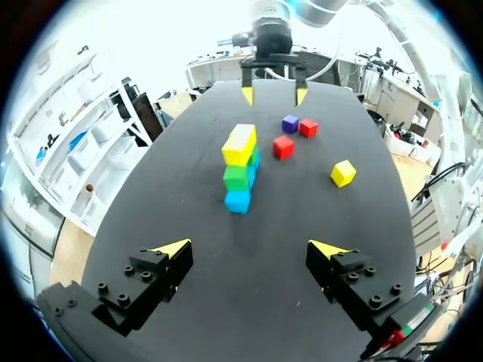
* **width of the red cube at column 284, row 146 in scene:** 4.5cm
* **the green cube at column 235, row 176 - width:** 3.3cm
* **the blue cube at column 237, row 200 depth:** 22.9cm
